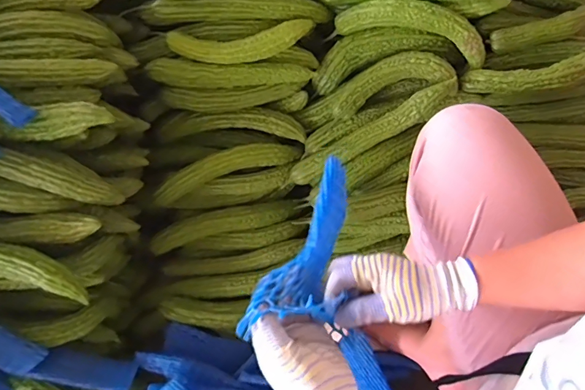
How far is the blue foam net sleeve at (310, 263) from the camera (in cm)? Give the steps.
Endpoints: (338, 159), (247, 342)
True size: about 22.1 cm
Size in pixels = sqrt((338 - 247)^2 + (342 - 159)^2) = 204 px
Focal length: about 420 px
Distance from the camera = focal length * true size / size in pixels = 420 * 22.1 / 204 = 45.5 cm
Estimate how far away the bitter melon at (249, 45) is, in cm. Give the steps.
Endpoints: (166, 41), (314, 26)
True size: about 24.0 cm
Size in pixels = sqrt((314 - 166)^2 + (41 - 26)^2) = 149 px
Distance from the camera = focal length * true size / size in pixels = 420 * 24.0 / 149 = 67.7 cm
